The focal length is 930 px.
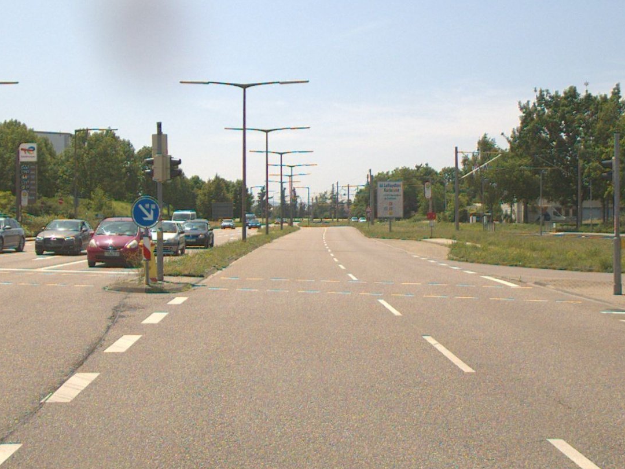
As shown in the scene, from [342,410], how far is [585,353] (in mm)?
4517

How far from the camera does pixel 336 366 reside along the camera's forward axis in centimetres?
989

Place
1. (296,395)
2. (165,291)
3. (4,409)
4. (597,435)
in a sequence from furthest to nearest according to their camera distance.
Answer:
(165,291) → (296,395) → (4,409) → (597,435)

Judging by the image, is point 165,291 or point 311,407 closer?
point 311,407

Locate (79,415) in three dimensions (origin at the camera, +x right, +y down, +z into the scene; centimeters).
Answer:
(-183, 135, 739)

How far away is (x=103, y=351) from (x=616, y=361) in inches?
229

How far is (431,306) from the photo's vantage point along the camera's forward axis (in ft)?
56.0

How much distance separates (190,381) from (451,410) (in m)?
2.57

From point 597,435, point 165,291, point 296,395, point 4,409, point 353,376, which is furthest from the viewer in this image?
point 165,291

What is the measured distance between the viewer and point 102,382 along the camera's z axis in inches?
346

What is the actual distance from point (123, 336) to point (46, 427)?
5.25m

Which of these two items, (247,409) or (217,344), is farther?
(217,344)

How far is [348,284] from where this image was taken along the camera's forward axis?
22.3 m

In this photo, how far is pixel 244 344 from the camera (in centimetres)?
1145

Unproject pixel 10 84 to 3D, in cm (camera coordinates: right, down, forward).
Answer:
(-1726, -818, 5324)

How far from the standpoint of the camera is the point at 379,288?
21525 millimetres

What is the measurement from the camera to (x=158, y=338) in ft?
39.1

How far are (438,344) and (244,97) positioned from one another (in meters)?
42.9

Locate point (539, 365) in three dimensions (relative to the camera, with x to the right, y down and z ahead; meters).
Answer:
(2.43, 1.34, 10.07)

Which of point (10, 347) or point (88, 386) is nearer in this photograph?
point (88, 386)

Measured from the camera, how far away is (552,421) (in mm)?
7369

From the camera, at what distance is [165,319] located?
561 inches

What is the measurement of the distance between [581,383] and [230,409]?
11.8ft
